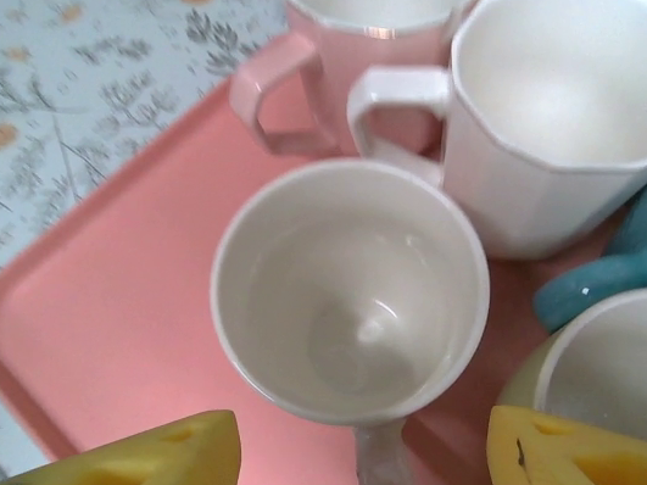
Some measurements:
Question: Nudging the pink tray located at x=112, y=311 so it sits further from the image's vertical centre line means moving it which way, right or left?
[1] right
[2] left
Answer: 2

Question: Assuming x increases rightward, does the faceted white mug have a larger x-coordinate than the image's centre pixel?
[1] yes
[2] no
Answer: 1

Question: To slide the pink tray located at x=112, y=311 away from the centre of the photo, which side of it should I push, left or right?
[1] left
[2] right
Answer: 2

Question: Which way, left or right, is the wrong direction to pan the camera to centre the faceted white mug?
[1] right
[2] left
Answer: 2

